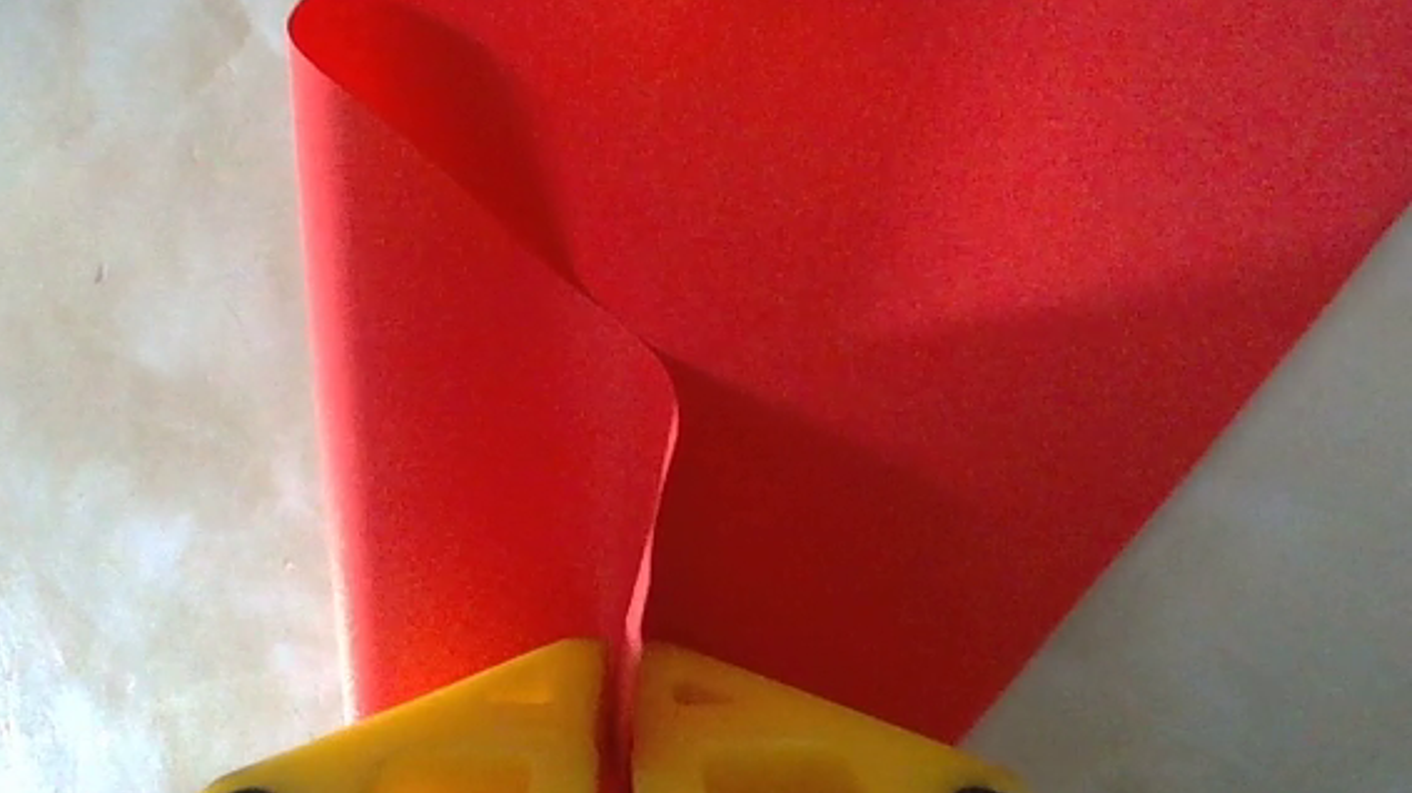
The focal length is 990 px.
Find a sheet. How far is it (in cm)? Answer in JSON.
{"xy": [964, 133], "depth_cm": 8.6}
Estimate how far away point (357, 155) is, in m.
0.111
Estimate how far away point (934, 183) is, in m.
0.086
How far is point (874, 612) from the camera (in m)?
0.086
